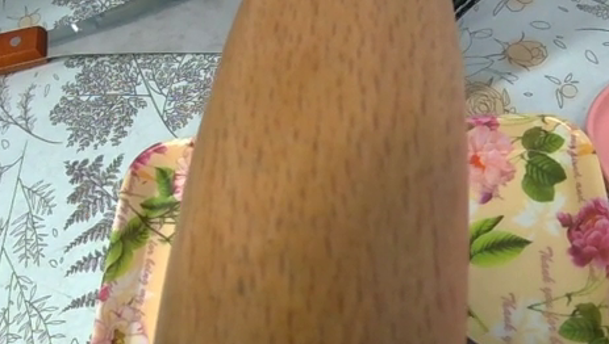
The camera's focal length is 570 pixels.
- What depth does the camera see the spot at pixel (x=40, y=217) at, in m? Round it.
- 0.29m.
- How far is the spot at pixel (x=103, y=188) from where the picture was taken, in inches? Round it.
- 12in.
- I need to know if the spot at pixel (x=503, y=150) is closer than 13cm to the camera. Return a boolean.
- False
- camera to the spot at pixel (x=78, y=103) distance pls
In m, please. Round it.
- 0.33m.
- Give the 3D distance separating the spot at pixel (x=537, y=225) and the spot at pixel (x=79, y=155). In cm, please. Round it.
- 23cm.
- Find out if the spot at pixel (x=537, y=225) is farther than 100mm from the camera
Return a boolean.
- True
